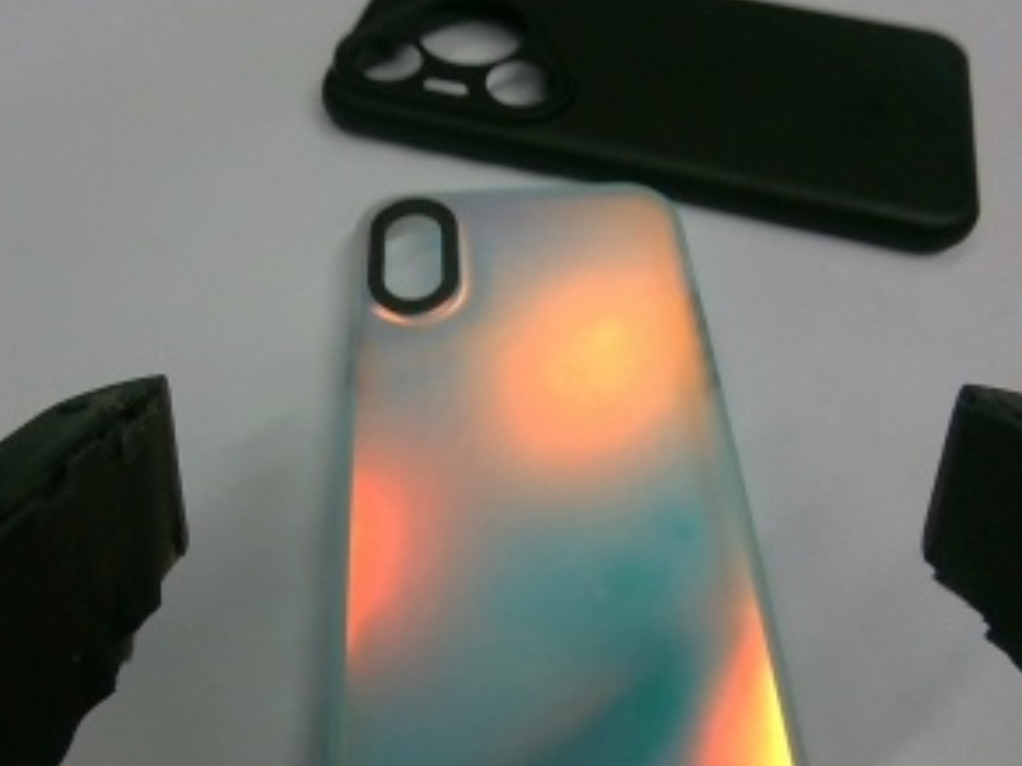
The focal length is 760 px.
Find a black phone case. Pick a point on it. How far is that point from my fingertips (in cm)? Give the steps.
Where the fingertips would meet: at (547, 432), depth: about 11.4 cm
Black phone case: at (722, 96), depth: about 19.4 cm
Forward = object depth - fingertip depth = 19.4 - 11.4 = 8.0 cm
Right of the fingertips: about 5.2 cm
Down from the fingertips: about -8.1 cm
Total distance = sqrt(forward^2 + right^2 + down^2) = sqrt(8.0^2 + 5.2^2 + (-8.1)^2) = 12.5 cm
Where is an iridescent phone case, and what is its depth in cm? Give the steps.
Location: (554, 522)
Edge pixels: (327, 493), (743, 493)
Apparent size = 743 - 327 = 416 px
Real size: about 7.9 cm
Depth = focal length * real size / apparent size = 760 * 7.9 / 416 = 14.4 cm
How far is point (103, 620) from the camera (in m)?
0.07
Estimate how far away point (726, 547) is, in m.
0.14
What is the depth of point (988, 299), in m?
0.17
